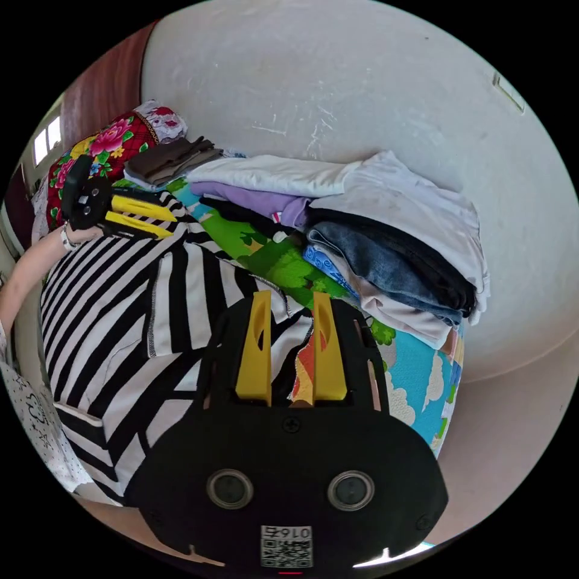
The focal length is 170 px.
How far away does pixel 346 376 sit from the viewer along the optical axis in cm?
6.5

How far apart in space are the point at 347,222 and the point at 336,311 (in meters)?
0.22

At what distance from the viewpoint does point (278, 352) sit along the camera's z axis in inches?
9.15

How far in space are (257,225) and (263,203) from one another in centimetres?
6.4

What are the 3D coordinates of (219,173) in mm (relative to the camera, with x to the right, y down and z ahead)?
(-189, -318, 358)

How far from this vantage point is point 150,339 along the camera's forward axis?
8.52 inches

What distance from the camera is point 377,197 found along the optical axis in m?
0.24

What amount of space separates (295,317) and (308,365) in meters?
0.08

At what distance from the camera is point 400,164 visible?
31.4 centimetres

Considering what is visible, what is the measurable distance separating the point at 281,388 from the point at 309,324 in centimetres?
10.1

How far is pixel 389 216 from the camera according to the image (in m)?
0.21

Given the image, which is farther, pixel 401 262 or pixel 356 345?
pixel 401 262

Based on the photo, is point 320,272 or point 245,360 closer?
point 245,360

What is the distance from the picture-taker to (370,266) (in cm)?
22.7

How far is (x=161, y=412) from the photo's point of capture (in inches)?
6.61

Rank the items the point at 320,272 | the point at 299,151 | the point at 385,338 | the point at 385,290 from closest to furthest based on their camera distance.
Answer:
the point at 385,290, the point at 385,338, the point at 320,272, the point at 299,151

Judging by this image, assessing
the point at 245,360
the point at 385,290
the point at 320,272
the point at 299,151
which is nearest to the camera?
the point at 245,360

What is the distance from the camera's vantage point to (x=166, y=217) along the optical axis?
0.36 metres

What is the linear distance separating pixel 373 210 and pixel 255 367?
0.27 meters

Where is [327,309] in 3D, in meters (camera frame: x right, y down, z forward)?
(0.022, 0.009, 0.098)

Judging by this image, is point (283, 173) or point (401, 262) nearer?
point (401, 262)

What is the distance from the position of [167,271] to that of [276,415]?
0.34 m

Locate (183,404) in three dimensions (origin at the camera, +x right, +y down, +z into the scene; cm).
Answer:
(-15.4, 15.8, 18.2)
